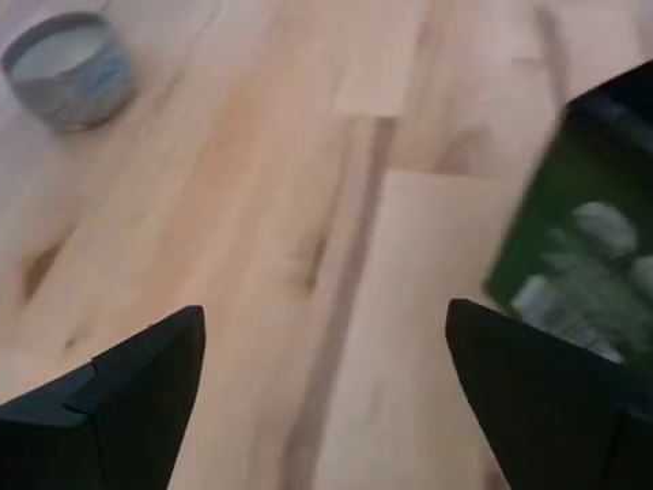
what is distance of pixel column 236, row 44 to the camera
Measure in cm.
roughly 25.2cm
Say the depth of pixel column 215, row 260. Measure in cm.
roughly 17.5cm
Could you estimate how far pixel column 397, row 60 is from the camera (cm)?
roughly 23.0cm
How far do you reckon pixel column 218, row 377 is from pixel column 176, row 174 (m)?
roughly 0.100m
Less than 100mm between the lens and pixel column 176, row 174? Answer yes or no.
no
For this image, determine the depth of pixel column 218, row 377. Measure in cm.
roughly 14.9cm
